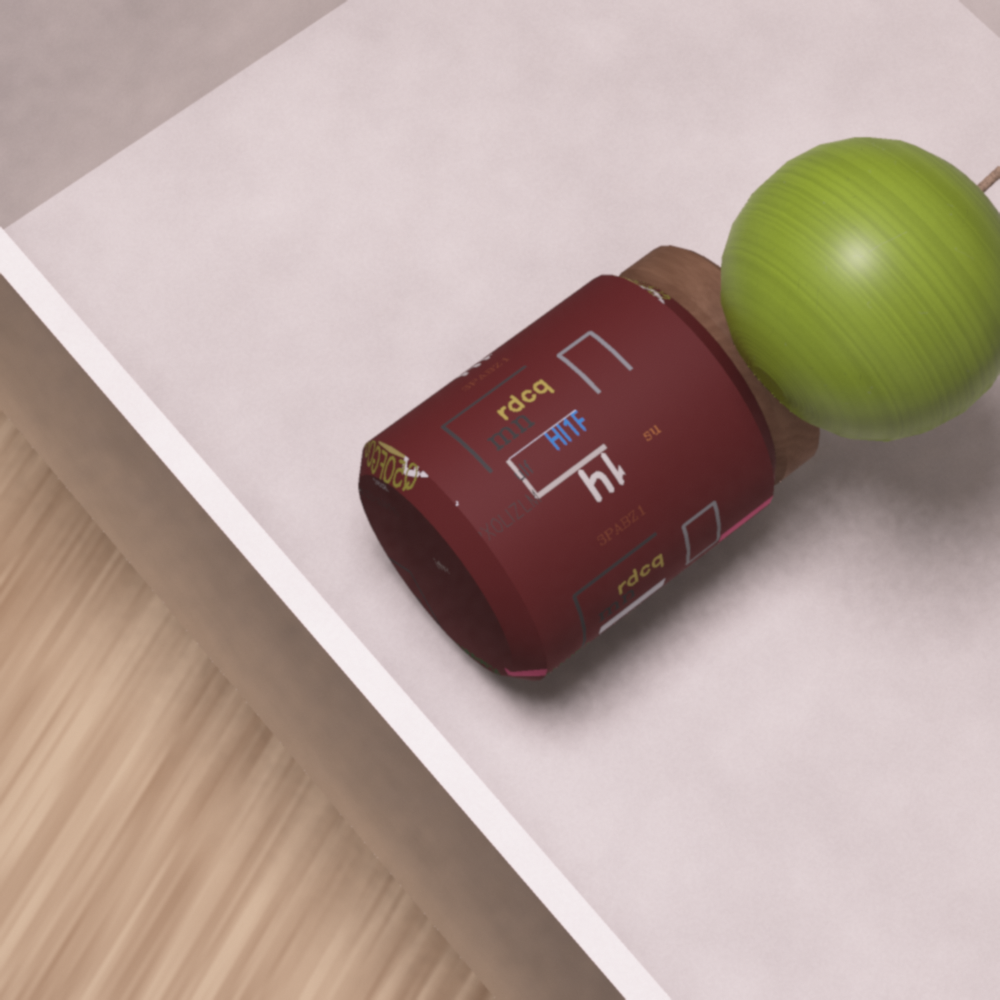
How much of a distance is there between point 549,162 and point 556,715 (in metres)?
0.168

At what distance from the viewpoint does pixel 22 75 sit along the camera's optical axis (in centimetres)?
73.1

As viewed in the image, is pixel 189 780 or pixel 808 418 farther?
pixel 189 780

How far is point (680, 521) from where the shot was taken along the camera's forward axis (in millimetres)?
678

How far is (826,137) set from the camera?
789 mm

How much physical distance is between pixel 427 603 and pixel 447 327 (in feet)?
0.295

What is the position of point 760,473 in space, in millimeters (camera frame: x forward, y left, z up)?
(687, -65, 7)

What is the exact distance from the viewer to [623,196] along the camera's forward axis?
0.781 metres

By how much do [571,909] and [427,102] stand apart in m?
0.304

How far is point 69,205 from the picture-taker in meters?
0.781

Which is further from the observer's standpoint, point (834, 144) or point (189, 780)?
point (189, 780)

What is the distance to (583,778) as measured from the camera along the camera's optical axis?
2.311ft

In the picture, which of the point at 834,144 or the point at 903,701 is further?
the point at 903,701

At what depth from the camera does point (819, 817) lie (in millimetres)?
699

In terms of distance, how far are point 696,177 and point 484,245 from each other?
0.210ft

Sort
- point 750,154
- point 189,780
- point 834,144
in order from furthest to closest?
point 750,154
point 189,780
point 834,144

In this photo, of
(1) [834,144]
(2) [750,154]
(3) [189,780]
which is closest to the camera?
(1) [834,144]

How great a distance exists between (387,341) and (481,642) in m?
0.109

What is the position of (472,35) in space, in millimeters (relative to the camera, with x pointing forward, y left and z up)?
(805, 8, 135)

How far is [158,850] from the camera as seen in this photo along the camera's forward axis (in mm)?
701

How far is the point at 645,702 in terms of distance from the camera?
713 millimetres

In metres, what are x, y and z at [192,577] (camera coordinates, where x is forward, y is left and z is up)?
(0.672, 0.075, -0.019)

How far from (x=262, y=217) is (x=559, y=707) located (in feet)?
0.557
